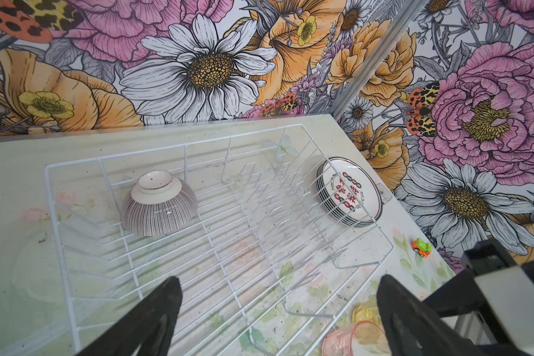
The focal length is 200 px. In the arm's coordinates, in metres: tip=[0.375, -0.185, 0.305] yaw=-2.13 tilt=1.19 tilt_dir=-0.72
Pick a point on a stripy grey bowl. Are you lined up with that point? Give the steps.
Stripy grey bowl: pixel (160, 205)
Where the gripper would land, going straight down: (204, 335)
Error right in the image ~ -0.103 m
Error up in the image ~ 0.140 m
Image right, in the arm's axes = (cos(yaw), sin(yaw)) = (cos(-2.13), sin(-2.13)) = (-0.531, -0.848)
Image up, in the arm's axes = (-sin(yaw), cos(yaw)) = (0.848, -0.531)
Move = error right * image right + error up * image up = -0.103 * (-0.531, -0.848) + 0.140 * (0.848, -0.531) = (0.173, 0.013) m
Goal = tip + move = (0.375, -0.185) + (0.173, 0.013) = (0.548, -0.172) m
Distance to move = sqrt(0.173**2 + 0.013**2) = 0.173 m
Lined up (within 0.02 m)? 0.173 >= 0.02, so no
